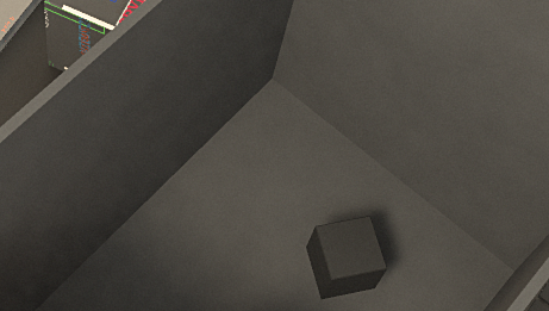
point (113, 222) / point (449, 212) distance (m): 0.202
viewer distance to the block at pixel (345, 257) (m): 0.653
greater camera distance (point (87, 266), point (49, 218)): point (87, 266)
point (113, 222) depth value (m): 0.659
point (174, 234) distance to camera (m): 0.680
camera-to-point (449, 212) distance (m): 0.704
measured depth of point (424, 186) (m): 0.703
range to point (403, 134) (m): 0.678
